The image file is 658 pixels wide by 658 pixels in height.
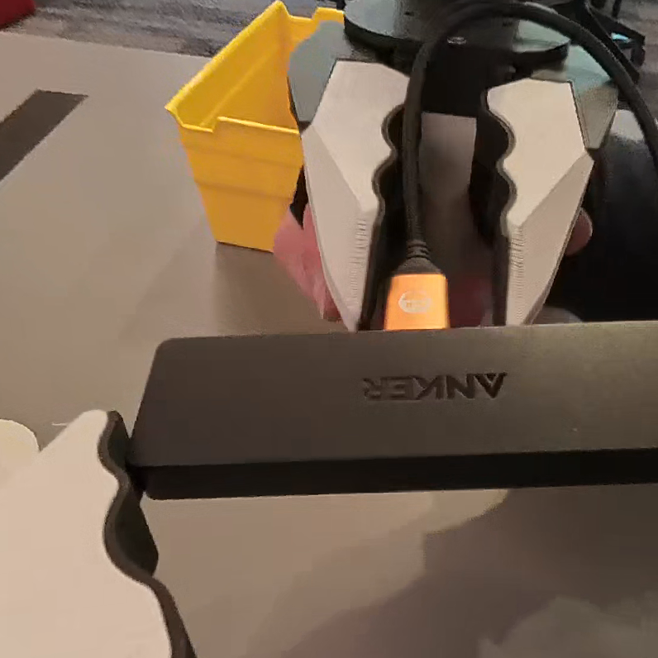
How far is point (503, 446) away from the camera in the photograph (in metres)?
0.107

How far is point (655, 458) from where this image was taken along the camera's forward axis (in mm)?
104

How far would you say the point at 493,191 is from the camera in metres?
0.171

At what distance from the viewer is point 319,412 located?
0.117 meters

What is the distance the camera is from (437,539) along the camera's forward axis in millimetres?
335
